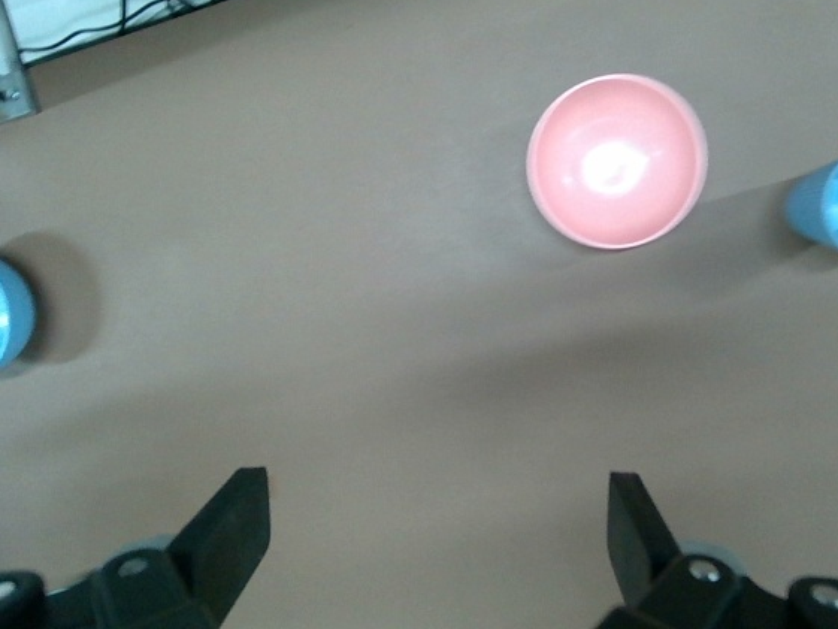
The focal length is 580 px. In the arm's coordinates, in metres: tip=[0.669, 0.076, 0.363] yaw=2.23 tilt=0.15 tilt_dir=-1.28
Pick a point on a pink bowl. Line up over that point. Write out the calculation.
Pink bowl: at (619, 144)
Where the gripper would land: (521, 311)
Error right in the image ≈ 0.086 m
Error up in the image ≈ 0.147 m
Image right, in the arm's axes = (cos(yaw), sin(yaw)) = (cos(2.23), sin(2.23)) = (-0.612, 0.790)
Image up, in the arm's axes = (-sin(yaw), cos(yaw)) = (-0.790, -0.612)
Move = error right × image right + error up × image up = 0.086 × (-0.612, 0.790) + 0.147 × (-0.790, -0.612) = (-0.169, -0.022) m
Target = tip + move = (0.669, 0.076) + (-0.169, -0.022) = (0.500, 0.054) m
Length of the move = √((-0.169)² + (-0.022)²) = 0.170 m
Lined up before the move (within 0.02 m)? 0.170 ≥ 0.02, so no
